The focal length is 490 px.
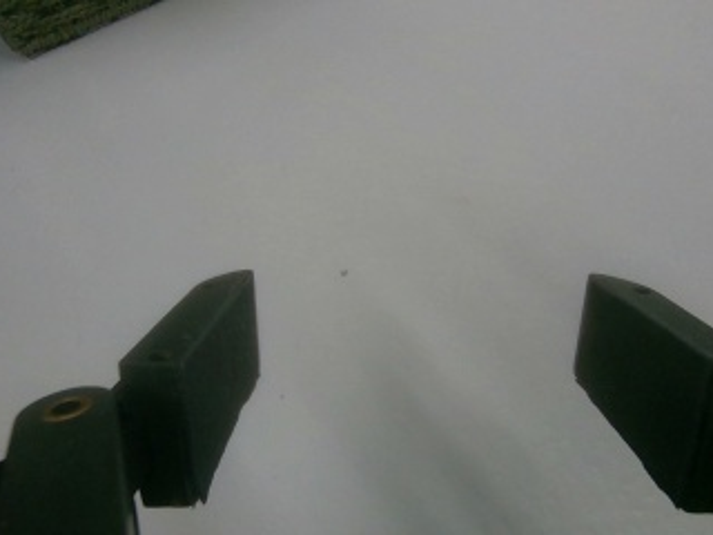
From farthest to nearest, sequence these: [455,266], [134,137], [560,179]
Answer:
[134,137] → [560,179] → [455,266]

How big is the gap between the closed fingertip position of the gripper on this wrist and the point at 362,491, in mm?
75

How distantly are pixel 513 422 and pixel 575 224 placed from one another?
0.298 feet

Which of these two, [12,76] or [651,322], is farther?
[12,76]

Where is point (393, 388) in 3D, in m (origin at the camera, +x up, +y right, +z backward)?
(-0.042, 0.013, -0.168)

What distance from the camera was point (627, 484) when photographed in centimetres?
14.5

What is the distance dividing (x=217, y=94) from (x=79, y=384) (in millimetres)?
164

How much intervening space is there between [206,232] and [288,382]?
0.262 ft

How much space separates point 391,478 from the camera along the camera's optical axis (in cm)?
15.2

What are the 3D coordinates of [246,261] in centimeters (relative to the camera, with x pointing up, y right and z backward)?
(0.2, -4.5, -20.3)

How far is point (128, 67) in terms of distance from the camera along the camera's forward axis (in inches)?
11.16

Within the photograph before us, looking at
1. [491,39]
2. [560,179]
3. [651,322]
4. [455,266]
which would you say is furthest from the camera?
[491,39]

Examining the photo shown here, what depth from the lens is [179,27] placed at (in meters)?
0.304

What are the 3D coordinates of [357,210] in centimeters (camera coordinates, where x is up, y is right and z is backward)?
(2.5, 0.1, -21.3)

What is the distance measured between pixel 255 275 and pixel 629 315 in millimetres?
146

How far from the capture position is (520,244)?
0.197 meters

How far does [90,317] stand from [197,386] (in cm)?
14.6

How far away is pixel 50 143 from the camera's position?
251 mm

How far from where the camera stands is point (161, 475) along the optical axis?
0.070 metres

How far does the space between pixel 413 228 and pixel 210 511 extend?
0.128 meters

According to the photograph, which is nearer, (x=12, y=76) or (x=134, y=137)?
(x=134, y=137)

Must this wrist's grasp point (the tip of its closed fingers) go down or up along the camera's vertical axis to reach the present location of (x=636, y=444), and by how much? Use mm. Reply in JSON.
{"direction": "down", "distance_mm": 24}

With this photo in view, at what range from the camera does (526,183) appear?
215 millimetres

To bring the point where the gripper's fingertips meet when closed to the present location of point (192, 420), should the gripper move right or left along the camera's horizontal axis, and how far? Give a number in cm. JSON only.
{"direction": "left", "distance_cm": 3.6}

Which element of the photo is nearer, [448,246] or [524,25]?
[448,246]

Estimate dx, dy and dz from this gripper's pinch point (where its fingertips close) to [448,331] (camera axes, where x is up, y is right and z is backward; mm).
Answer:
(-17, 21, -67)

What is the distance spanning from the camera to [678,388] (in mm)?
72
